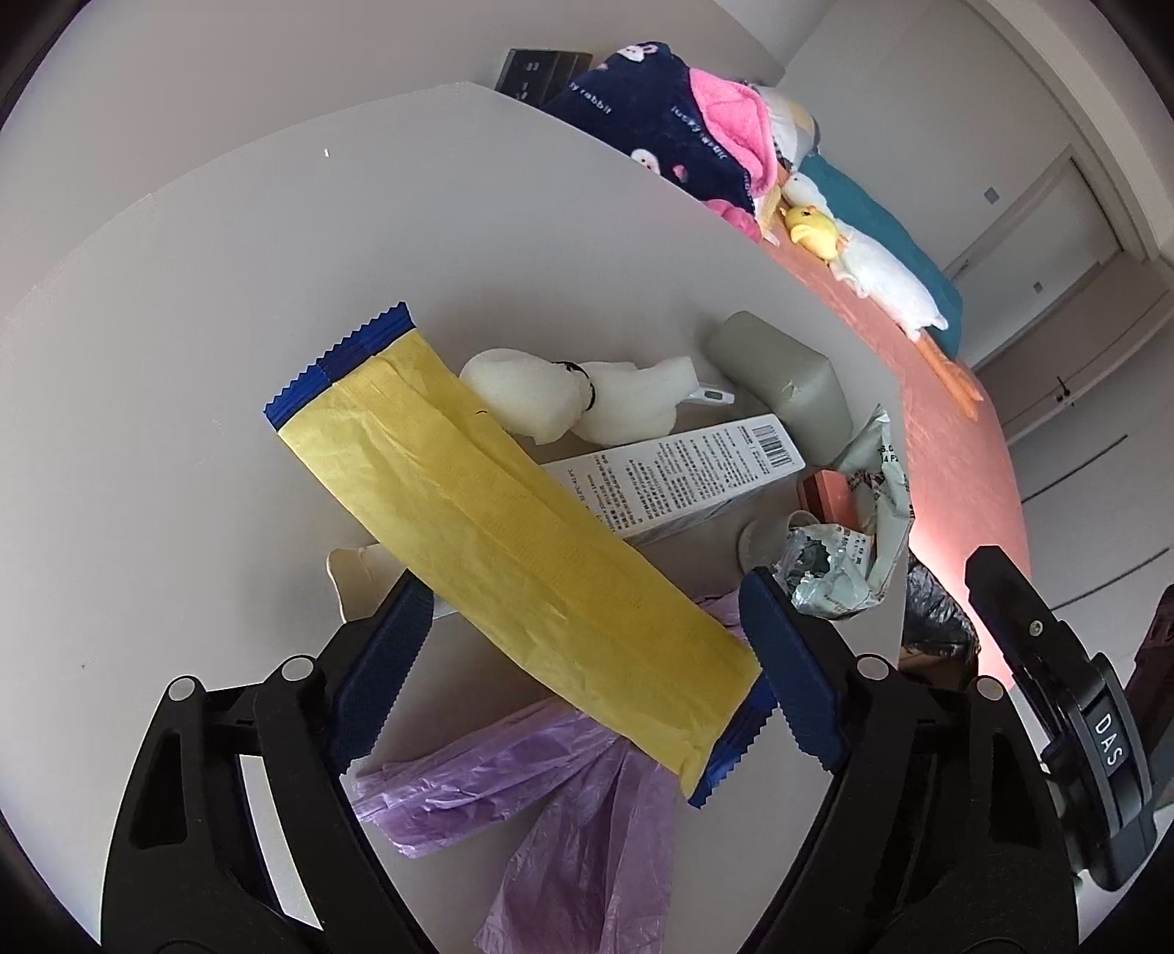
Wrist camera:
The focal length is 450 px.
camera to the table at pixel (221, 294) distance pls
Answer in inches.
5.1 in

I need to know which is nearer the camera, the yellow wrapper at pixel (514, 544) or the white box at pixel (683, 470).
The yellow wrapper

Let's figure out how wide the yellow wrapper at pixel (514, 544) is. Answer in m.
0.037 m

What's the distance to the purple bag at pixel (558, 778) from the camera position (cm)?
10.1 cm

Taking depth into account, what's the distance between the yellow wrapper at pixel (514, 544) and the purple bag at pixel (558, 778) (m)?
0.069 m

